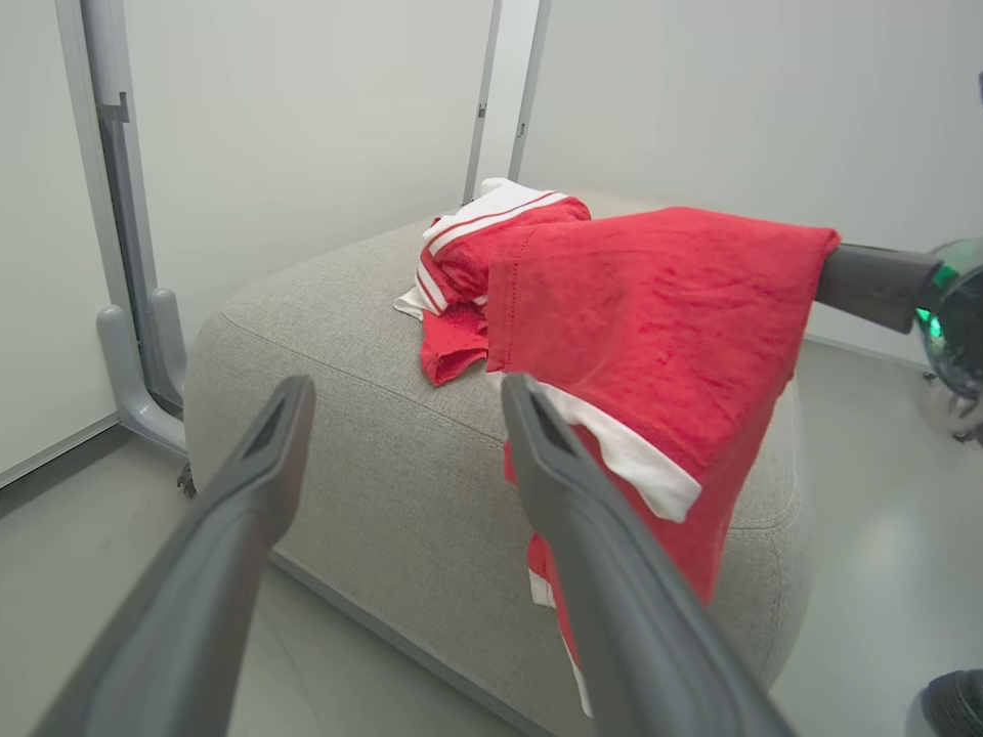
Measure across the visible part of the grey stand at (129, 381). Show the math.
True span ≈ 20.0 cm
Endpoints: (97, 317), (162, 445)
Span in the image = sqrt((162 - 97)^2 + (445 - 317)^2) = 144 px
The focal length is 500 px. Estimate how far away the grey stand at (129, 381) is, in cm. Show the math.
Distance from the camera = focal length * true span / span in the image = 500 * 20.0 / 144 = 69.4 cm
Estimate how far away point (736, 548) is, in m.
0.295
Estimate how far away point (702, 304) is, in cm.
18.2
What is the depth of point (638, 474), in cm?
16.8
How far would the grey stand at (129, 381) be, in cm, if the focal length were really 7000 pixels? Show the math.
Distance from the camera = focal length * true span / span in the image = 7000 * 20.0 / 144 = 972.2 cm
